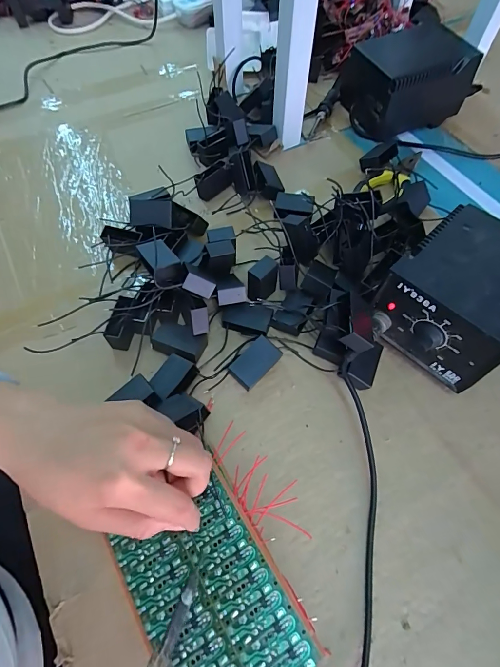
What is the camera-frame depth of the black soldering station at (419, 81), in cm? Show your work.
Opposite edges: (341, 70), (477, 70)
Real span parallel to the image plane ≈ 20.1 cm
Span in the image = 477 - 341 = 136 px
Focal length ≈ 360 px
Distance from the camera = focal length · real span / span in the image = 360 · 20.1 / 136 = 53.2 cm
